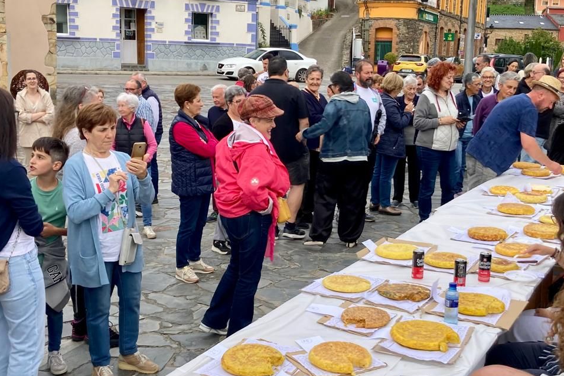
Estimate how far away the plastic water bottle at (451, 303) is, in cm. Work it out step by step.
Edge pixels: (451, 282), (450, 324)
True span ≈ 23.7 cm
Span in pixels = √((451 - 450)² + (324 - 282)²) = 42 px
Focal length ≈ 680 px
Depth = focal length · true span / span in pixels = 680 · 23.7 / 42 = 383.7 cm
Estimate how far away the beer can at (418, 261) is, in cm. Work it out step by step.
Edge pixels: (418, 247), (417, 279)
True span ≈ 21.7 cm
Span in pixels = √((418 - 417)² + (279 - 247)²) = 32 px
Depth = focal length · true span / span in pixels = 680 · 21.7 / 32 = 461.1 cm
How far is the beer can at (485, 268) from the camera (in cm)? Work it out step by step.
Edge pixels: (485, 251), (483, 282)
True span ≈ 21.3 cm
Span in pixels = √((485 - 483)² + (282 - 251)²) = 31 px
Depth = focal length · true span / span in pixels = 680 · 21.3 / 31 = 467.2 cm
